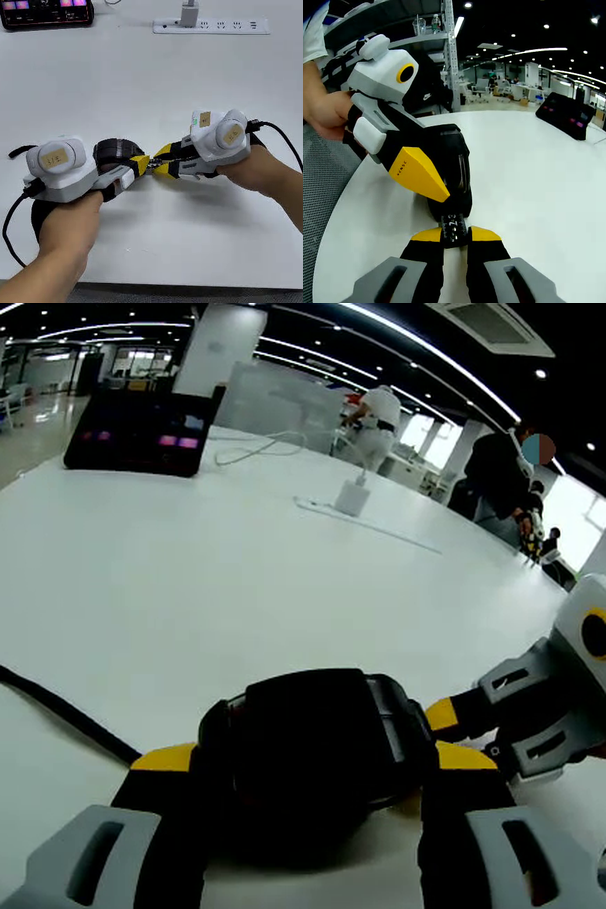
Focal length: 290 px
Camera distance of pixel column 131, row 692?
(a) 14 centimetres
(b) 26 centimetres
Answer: a
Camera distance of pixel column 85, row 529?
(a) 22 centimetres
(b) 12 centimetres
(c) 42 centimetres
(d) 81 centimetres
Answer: a
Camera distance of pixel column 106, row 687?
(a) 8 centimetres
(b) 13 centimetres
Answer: b
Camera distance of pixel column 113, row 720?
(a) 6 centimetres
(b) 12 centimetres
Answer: b
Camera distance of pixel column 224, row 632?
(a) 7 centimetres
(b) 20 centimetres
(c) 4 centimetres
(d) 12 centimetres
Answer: b
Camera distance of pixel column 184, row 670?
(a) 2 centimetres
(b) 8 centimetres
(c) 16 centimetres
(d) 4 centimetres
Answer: c
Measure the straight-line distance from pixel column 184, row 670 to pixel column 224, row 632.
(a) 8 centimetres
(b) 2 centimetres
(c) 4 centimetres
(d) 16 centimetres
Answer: c
